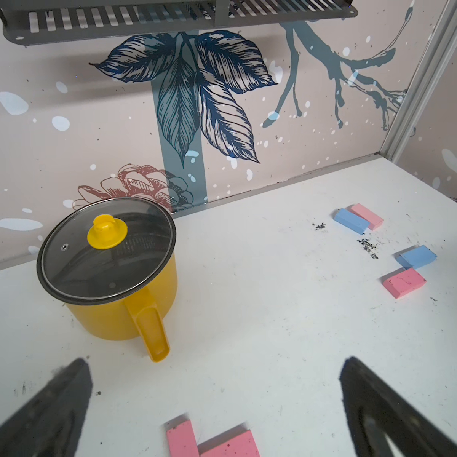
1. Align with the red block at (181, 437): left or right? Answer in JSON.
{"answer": "left"}
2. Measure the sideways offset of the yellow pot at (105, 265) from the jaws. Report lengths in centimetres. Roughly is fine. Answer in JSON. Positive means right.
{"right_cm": -13}
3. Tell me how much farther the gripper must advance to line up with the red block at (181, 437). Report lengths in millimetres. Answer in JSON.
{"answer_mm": 92}
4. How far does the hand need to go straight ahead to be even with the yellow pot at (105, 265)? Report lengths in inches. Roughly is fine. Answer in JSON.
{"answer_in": 7}
